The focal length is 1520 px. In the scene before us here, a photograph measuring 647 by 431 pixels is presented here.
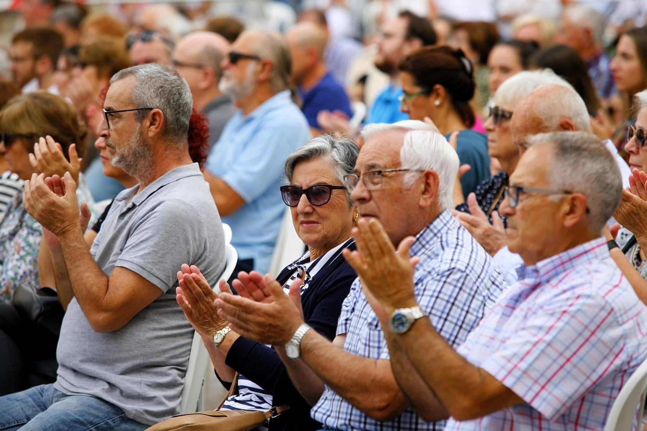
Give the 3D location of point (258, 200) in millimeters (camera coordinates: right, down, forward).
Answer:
(-410, -93, 9680)

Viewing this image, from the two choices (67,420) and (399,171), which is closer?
(399,171)

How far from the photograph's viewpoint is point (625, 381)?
4.02 metres

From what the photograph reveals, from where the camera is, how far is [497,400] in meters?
3.76

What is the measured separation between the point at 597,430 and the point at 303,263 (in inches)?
84.3

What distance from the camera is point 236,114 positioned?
1164cm

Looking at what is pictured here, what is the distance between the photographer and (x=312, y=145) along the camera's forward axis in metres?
5.79

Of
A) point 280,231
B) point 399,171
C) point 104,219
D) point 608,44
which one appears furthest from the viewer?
point 608,44

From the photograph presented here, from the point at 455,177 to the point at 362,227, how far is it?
102cm

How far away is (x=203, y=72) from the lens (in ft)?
39.0

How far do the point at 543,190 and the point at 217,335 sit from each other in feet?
5.40

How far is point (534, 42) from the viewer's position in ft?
40.7

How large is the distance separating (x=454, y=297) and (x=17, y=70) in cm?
1225

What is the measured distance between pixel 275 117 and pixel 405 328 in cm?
634

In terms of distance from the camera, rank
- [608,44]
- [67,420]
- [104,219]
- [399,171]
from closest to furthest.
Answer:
[399,171] → [67,420] → [104,219] → [608,44]

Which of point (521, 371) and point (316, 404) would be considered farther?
point (316, 404)

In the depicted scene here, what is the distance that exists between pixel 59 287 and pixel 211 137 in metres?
4.85

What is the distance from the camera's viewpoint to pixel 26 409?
20.1 ft

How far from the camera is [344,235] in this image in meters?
5.71

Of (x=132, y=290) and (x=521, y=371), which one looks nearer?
(x=521, y=371)

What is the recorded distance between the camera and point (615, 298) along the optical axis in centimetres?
379

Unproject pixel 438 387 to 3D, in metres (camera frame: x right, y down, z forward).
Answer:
(0.29, 0.43, 3.80)

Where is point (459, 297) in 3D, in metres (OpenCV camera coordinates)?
(0.39, 0.23, 4.33)
